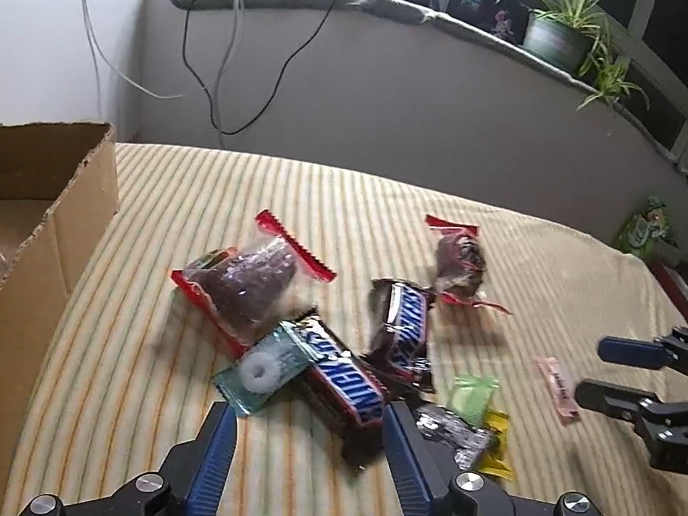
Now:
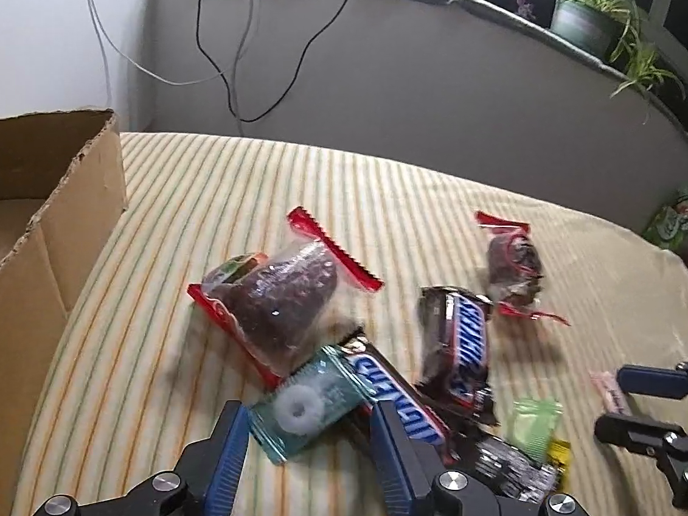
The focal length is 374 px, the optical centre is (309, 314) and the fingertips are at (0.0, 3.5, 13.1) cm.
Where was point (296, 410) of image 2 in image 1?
[257, 372]
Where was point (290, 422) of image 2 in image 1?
[252, 383]
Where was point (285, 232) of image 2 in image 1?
[254, 232]
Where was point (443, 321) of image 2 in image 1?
[388, 306]
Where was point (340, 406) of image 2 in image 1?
[293, 368]
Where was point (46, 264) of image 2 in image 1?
[55, 251]
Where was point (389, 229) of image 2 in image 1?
[348, 231]
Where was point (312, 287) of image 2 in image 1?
[272, 273]
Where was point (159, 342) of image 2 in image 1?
[146, 320]
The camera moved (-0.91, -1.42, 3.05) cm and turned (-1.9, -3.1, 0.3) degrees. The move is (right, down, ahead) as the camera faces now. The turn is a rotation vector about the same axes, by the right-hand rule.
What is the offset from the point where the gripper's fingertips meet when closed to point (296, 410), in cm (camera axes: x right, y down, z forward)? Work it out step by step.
Match in image 1: (257, 372)
Lens distortion: small
Corrected for the turn = (257, 372) rotated by (1.9, 3.1, -0.3) degrees = (278, 359)
Shift in y = 359 − 410 = -51 px
Pixels from centre = 359 − 314 = 45 px
Depth = (focal length × move down − pixels from centre × move ahead) ÷ shift = (374 × (-1.42) − 45 × 3.05) ÷ (-51) = (-531.08 − 137.25) ÷ (-51) = -668.33 ÷ (-51) = 13.1 cm
Right of the camera = (x − centre x) × depth ÷ focal length = (296 − 309) × 13.1 ÷ 374 = -0.5 cm
Down from the camera = (y − centre y) × depth ÷ focal length = (410 − 314) × 13.1 ÷ 374 = 3.4 cm
From the fingertips = (right, down, depth) − fingertips = (-0.5, 3.4, 13.1) − (0.0, 3.5, 13.1) = (-0.5, -0.1, 0.0) cm
If I closed now, would that point be between the fingertips? yes
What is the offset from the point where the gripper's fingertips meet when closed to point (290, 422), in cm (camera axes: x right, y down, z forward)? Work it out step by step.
Match in image 1: (252, 383)
Lens distortion: small
Corrected for the turn = (252, 383) rotated by (1.9, 3.1, -0.3) degrees = (273, 370)
Shift in y = 370 − 422 = -52 px
Pixels from centre = 370 − 314 = 56 px
Depth = (focal length × move down − pixels from centre × move ahead) ÷ shift = (374 × (-1.42) − 56 × 3.05) ÷ (-52) = (-531.08 − 170.8) ÷ (-52) = -701.88 ÷ (-52) = 13.5 cm
Right of the camera = (x − centre x) × depth ÷ focal length = (290 − 309) × 13.5 ÷ 374 = -0.7 cm
Down from the camera = (y − centre y) × depth ÷ focal length = (422 − 314) × 13.5 ÷ 374 = 3.9 cm
From the fingertips = (right, down, depth) − fingertips = (-0.7, 3.9, 13.5) − (0.0, 3.5, 13.1) = (-0.7, 0.4, 0.4) cm
If I closed now, would that point be between the fingertips? yes
